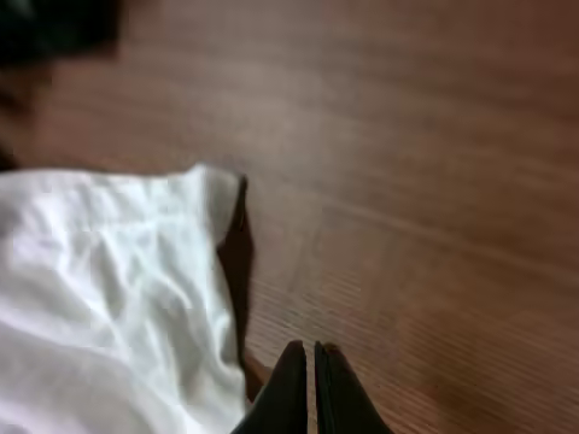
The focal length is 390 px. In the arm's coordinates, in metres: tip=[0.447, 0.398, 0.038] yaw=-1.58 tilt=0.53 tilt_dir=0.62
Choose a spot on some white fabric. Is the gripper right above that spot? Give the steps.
White fabric: at (87, 335)
Going straight down, the gripper lands at: (361, 312)
Gap right in the image ~ -0.121 m
Gap up in the image ~ -0.020 m
Image right, in the arm's axes = (cos(yaw), sin(yaw)) = (cos(-1.58), sin(-1.58)) = (-0.009, -1.000)
Image up, in the arm's axes = (-sin(yaw), cos(yaw)) = (1.000, -0.009)
Move = gap right * image right + gap up * image up = -0.121 * (-0.009, -1.000) + (-0.020) * (1.000, -0.009) = (-0.019, 0.121) m
Goal = tip + move = (0.447, 0.398) + (-0.019, 0.121) = (0.428, 0.519) m
Length of the move = sqrt((-0.019)**2 + 0.121**2) = 0.122 m
Lined up (within 0.02 m)? 0.122 >= 0.02, so no
